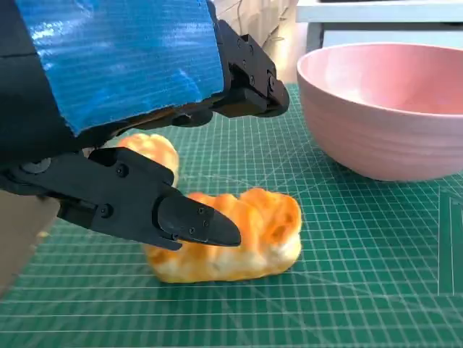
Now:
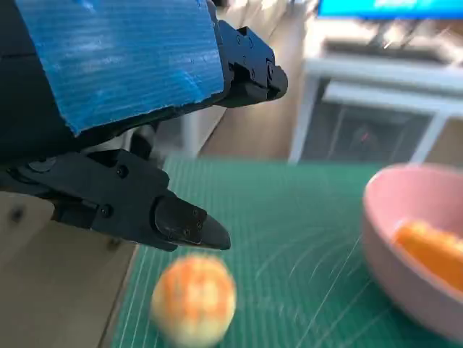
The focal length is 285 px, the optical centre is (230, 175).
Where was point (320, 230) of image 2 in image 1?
[287, 128]
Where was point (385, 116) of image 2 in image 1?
hidden
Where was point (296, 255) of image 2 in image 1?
[257, 144]
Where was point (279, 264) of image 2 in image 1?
[239, 151]
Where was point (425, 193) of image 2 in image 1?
[384, 71]
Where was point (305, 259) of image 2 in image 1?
[266, 146]
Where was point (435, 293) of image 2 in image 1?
[352, 110]
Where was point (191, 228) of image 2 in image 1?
on the gripper
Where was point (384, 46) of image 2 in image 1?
out of view
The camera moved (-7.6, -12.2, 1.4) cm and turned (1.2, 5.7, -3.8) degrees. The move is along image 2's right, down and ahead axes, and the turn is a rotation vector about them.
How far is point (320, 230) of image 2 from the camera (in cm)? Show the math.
Same point in image 1: (287, 128)
Lens distortion: small
Without the rotation = (287, 128) rotated by (-1.2, -5.7, 3.8) degrees = (261, 138)
Parallax in y = 138 - 230 = -92 px
Pixels from centre = 138 - 175 = -37 px
Depth = (focal length * move down - pixels from centre * move ahead) / parallax = (285 * (-12.2) - (-37) * 1.4) / (-92) = (-3477 - (-51.8)) / (-92) = -3425.2 / (-92) = 37.2 cm
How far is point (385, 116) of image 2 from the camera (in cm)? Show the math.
Same point in image 1: hidden, so can't triangulate
Estimated depth: about 115.0 cm
